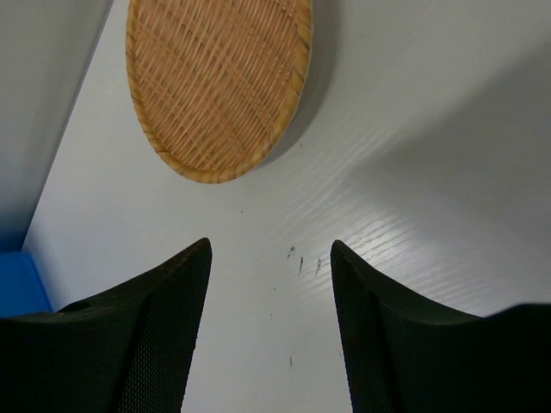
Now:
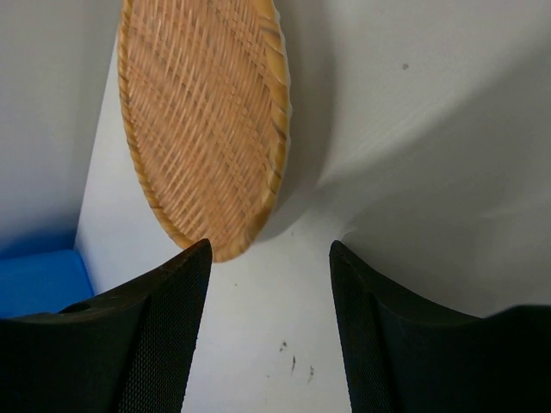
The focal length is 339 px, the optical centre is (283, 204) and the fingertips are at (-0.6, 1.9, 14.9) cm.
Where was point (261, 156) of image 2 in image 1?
[282, 74]
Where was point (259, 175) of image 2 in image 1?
[280, 90]
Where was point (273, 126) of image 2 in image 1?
[299, 40]
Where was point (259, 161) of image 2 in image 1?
[280, 79]
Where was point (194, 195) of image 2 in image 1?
[205, 132]
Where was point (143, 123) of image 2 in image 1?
[149, 78]
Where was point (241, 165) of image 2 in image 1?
[259, 90]
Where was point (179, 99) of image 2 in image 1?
[190, 52]
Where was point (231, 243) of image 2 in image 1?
[251, 154]
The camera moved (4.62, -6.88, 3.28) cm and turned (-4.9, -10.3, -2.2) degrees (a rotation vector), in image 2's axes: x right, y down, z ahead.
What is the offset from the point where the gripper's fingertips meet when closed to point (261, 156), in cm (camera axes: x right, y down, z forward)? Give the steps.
In image 1: (282, 74)
Lens distortion: small
With the camera's turn undone = (282, 74) rotated by (4.9, 10.3, 2.2) degrees = (351, 38)
Disparity in y = 38 - 156 = -118 px
Pixels from centre = 38 - 204 = -166 px
Depth = (focal length * move down - pixels from centre * move ahead) / disparity = (339 * (-6.88) - (-166) * 3.28) / (-118) = (-2332.32 - (-544.48)) / (-118) = -1787.84 / (-118) = 15.2 cm
Right of the camera = (x - centre x) * depth / focal length = (261 - 283) * 15.2 / 339 = -1.0 cm
Down from the camera = (y - centre y) * depth / focal length = (156 - 204) * 15.2 / 339 = -2.2 cm
Offset = (right, down, depth) - fingertips = (-1.0, -2.2, 15.2) - (-0.6, 1.9, 14.9) = (-0.4, -4.1, 0.3) cm
If I closed now, would that point be between the fingertips? no
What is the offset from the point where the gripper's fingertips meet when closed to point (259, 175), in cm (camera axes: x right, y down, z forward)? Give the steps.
In image 1: (280, 90)
Lens distortion: small
With the camera's turn undone = (280, 90) rotated by (4.9, 10.3, 2.2) degrees = (348, 56)
Disparity in y = 56 - 175 = -119 px
Pixels from centre = 56 - 204 = -148 px
Depth = (focal length * move down - pixels from centre * move ahead) / disparity = (339 * (-6.88) - (-148) * 3.28) / (-119) = (-2332.32 - (-485.44)) / (-119) = -1846.88 / (-119) = 15.5 cm
Right of the camera = (x - centre x) * depth / focal length = (259 - 283) * 15.5 / 339 = -1.1 cm
Down from the camera = (y - centre y) * depth / focal length = (175 - 204) * 15.5 / 339 = -1.3 cm
Offset = (right, down, depth) - fingertips = (-1.1, -1.3, 15.5) - (-0.6, 1.9, 14.9) = (-0.5, -3.2, 0.6) cm
If I closed now, would that point be between the fingertips? no
